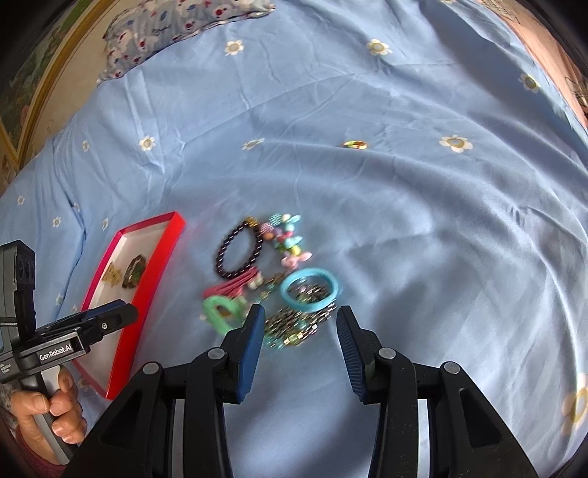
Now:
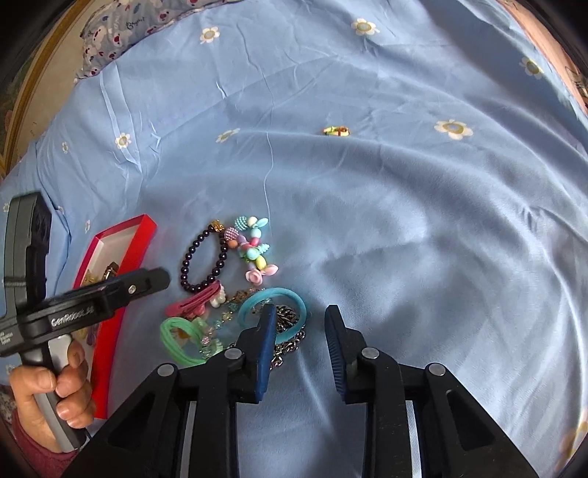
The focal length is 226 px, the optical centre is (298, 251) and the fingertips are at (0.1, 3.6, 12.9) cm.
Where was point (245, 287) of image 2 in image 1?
[281, 271]
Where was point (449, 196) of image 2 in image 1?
[449, 198]
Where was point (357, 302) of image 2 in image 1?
[377, 279]
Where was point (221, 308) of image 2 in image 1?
[259, 289]
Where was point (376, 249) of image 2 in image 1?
[391, 240]
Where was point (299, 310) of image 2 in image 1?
[331, 286]
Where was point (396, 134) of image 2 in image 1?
[407, 147]
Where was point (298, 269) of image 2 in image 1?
[328, 255]
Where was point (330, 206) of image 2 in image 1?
[354, 206]
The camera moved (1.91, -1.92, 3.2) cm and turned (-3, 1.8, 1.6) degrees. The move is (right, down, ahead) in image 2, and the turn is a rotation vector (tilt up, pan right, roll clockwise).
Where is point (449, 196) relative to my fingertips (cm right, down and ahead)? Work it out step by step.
Match in image 1: (449, 198)
Lens distortion: too large to triangulate
Estimated depth ≈ 13.1 cm
Right of the camera ≈ 10.7 cm
Down from the camera ≈ -3.9 cm
From the fingertips = (right, down, depth) − fingertips = (10.7, -3.9, 13.1) − (0.1, 3.6, 12.9) = (10.6, -7.5, 0.2) cm
Between the fingers? no
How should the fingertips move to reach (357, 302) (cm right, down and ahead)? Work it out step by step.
Match in image 1: (377, 279)
Lens distortion: small
With the camera's turn undone = (377, 279) rotated by (3, -1.8, -1.6) degrees = (369, 265)
Disparity in y = 265 − 302 = -37 px
Pixels from centre = 265 − 251 = 14 px
Depth = (focal length × move down − pixels from centre × move ahead) / disparity = (226 × (-1.92) − 14 × 3.2) / (-37) = (-433.92 − 44.8) / (-37) = -478.72 / (-37) = 12.9 cm
Right of the camera ≈ 3.5 cm
Down from the camera ≈ 3.0 cm
From the fingertips = (right, down, depth) − fingertips = (3.5, 3.0, 12.9) − (0.1, 3.6, 12.9) = (3.4, -0.6, 0.0) cm
Between the fingers? maybe
